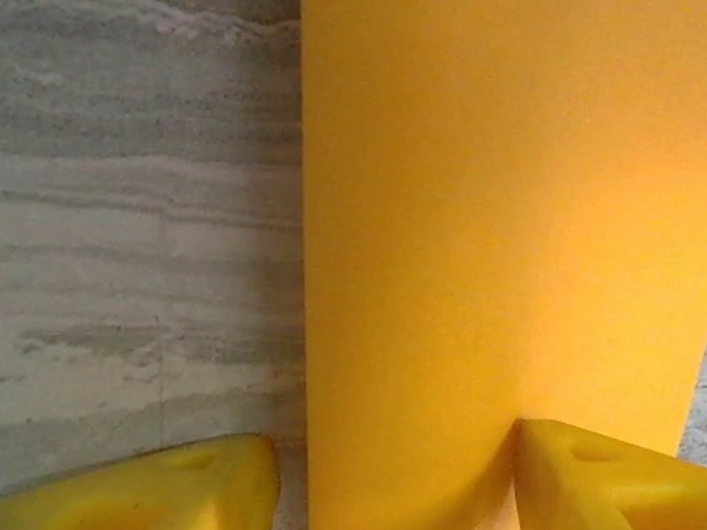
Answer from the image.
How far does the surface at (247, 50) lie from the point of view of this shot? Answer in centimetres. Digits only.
6.9
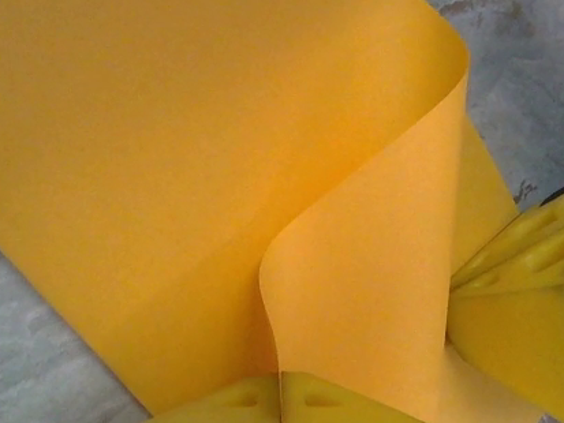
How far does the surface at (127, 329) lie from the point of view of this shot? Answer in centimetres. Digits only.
8.9
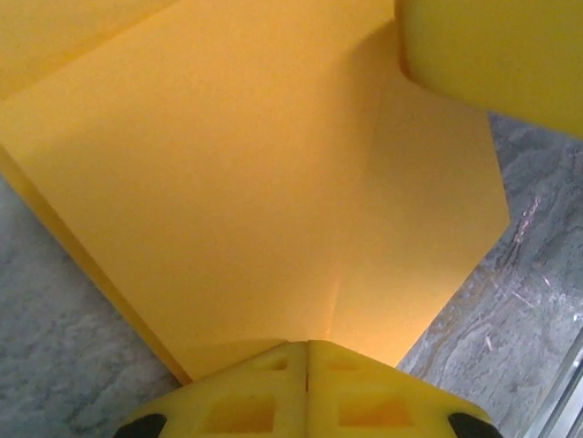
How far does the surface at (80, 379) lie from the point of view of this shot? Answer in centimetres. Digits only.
6.9
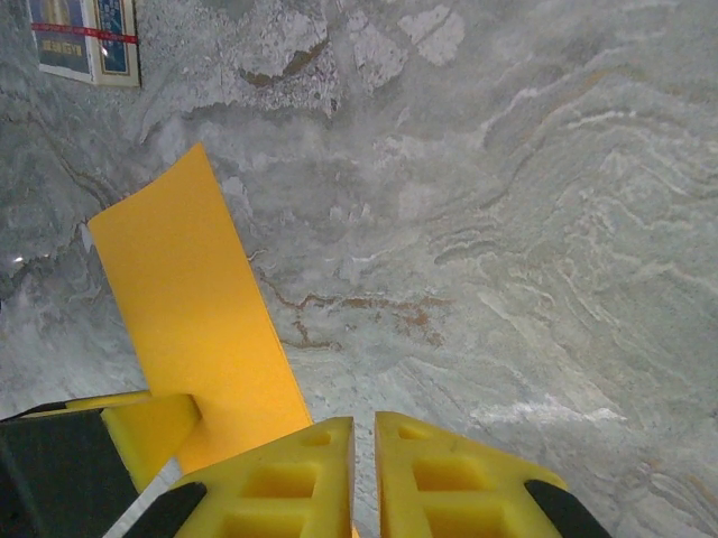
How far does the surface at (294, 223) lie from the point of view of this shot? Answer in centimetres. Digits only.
14.4
